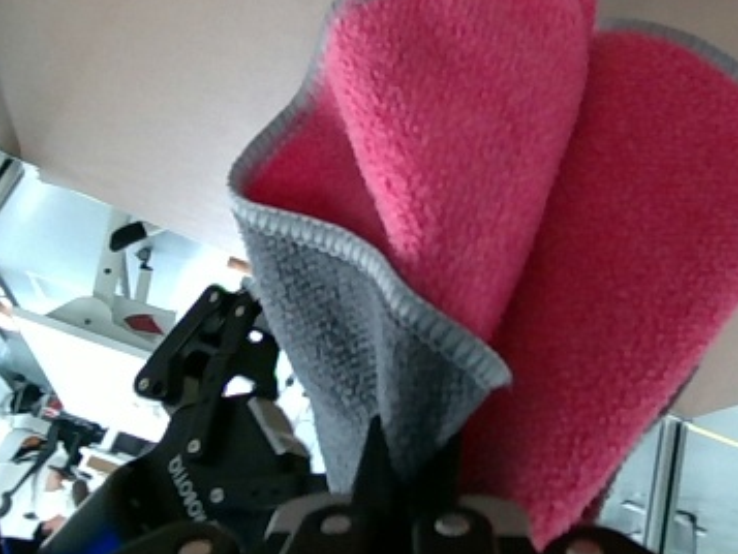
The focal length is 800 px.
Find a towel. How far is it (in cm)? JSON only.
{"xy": [511, 209], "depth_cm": 17.2}
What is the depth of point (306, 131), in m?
0.182
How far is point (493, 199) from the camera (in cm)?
17.0
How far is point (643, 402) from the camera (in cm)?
17.2
